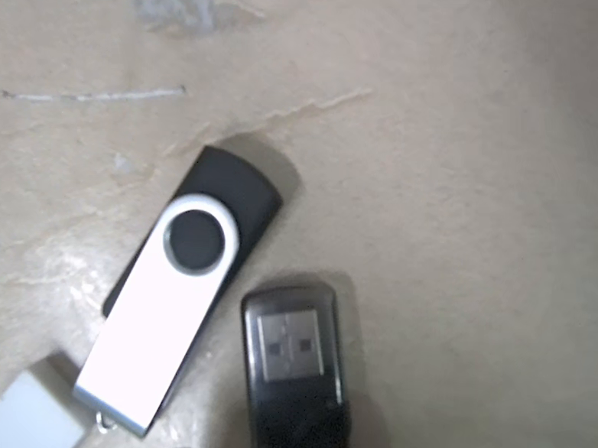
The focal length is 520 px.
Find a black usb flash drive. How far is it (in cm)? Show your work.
Location: (288, 317)
Opposite edges: (252, 439), (349, 431)
Size in pixels = √((349 - 252)² + (439 - 431)²) = 97 px
Real size ≈ 1.9 cm
Depth = focal length × real size / size in pixels = 520 × 1.9 / 97 = 10.2 cm
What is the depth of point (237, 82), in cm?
11.1
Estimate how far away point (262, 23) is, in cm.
11.0
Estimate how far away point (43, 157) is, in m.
0.113
